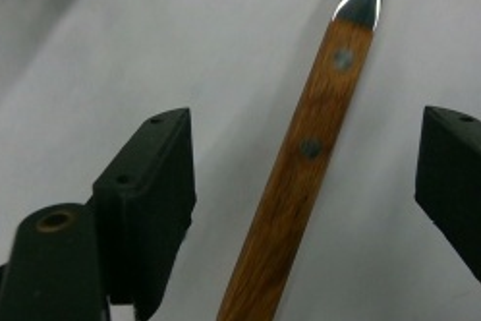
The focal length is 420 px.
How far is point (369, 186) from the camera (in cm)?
13.1
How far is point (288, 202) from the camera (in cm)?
12.3
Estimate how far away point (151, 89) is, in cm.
13.2
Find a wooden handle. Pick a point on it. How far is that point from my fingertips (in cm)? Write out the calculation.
Where the fingertips would meet: at (307, 136), depth ~ 11.4 cm
Wooden handle: at (294, 186), depth ~ 12.2 cm
Ahead = object depth - fingertip depth = 12.2 - 11.4 = 0.8 cm
Right of the fingertips ~ -0.3 cm
Down from the fingertips ~ 1.5 cm
Straight-line distance = sqrt(ahead**2 + right**2 + down**2) = sqrt(0.8**2 + (-0.3)**2 + 1.5**2) = 1.7 cm
